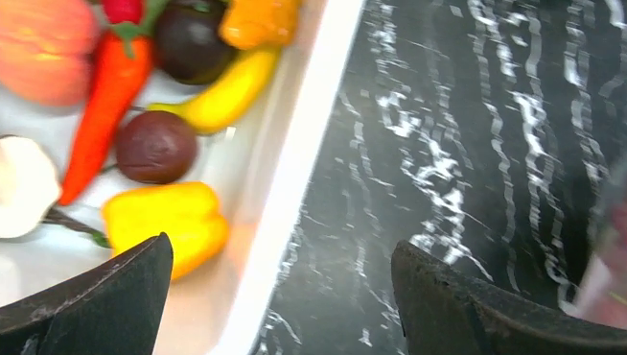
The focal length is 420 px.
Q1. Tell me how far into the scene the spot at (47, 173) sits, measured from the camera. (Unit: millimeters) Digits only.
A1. 286

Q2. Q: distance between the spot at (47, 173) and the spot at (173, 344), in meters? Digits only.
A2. 0.163

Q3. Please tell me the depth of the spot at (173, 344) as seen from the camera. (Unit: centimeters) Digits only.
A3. 22.2

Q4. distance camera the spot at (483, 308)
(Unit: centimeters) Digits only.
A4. 8.5

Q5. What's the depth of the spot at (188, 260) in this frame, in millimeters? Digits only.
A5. 280

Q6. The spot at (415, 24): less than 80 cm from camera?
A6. Yes

